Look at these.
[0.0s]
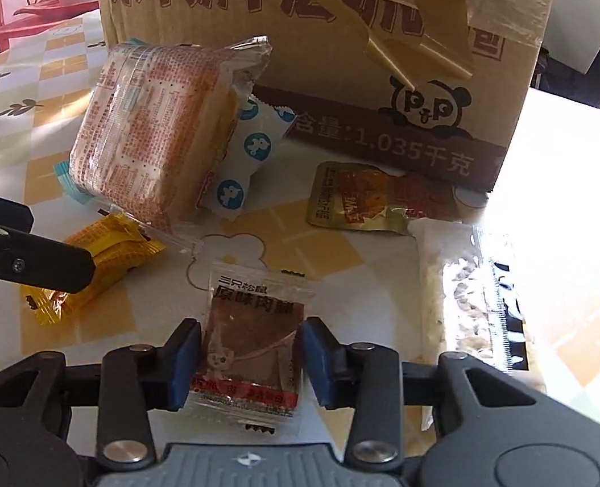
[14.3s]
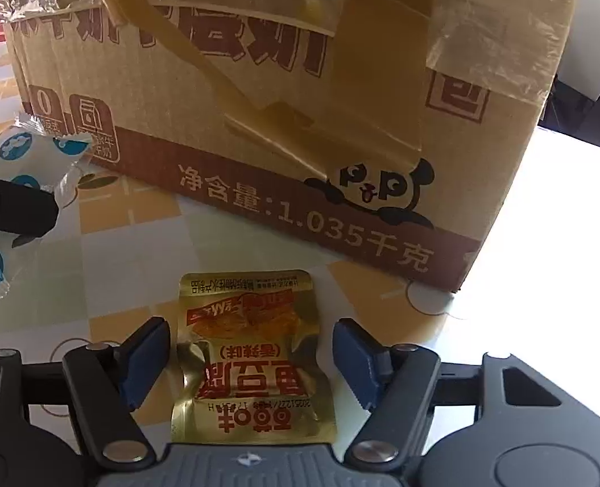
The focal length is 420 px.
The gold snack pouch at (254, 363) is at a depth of 0.15 m.
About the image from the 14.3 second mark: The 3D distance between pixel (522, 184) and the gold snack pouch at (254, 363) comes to 0.22 m.
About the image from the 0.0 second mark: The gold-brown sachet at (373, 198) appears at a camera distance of 0.23 m.
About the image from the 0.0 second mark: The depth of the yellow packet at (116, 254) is 0.18 m.
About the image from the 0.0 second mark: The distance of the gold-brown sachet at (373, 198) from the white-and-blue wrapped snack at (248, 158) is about 0.07 m.
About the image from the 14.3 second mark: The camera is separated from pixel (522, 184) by 0.26 m.
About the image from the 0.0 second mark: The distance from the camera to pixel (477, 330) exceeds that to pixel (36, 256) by 0.03 m.
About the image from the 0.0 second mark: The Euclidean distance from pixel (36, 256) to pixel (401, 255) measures 0.16 m.
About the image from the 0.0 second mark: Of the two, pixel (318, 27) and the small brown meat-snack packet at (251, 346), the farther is pixel (318, 27).
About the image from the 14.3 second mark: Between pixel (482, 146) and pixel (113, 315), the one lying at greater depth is pixel (113, 315).
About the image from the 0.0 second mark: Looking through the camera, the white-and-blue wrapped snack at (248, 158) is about 0.22 m away.
